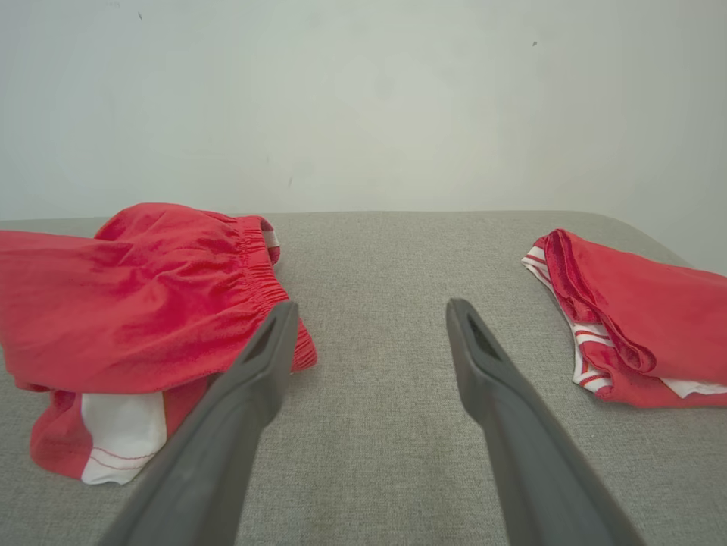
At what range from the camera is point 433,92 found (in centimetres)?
57.7

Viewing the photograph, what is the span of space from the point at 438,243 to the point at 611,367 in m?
0.206

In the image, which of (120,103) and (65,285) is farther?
(120,103)

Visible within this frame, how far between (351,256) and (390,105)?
1.104 ft

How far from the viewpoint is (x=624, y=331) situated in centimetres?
22.3

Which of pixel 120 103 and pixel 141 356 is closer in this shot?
pixel 141 356

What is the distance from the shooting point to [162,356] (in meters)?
0.182

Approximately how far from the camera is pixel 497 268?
335 millimetres

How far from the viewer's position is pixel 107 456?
19.0 centimetres

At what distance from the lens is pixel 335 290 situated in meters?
0.309

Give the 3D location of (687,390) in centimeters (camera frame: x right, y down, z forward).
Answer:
(19.0, 6.8, 19.7)

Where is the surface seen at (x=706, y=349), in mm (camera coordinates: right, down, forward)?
(214, 47, 212)

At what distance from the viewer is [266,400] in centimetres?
8.4

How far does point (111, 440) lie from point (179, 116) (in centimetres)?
55.5

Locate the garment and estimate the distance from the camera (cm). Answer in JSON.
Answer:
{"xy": [127, 295], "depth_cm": 21.1}

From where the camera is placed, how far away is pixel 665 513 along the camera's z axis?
0.512ft

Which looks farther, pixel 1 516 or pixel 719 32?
pixel 719 32

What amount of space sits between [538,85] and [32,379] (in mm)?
663
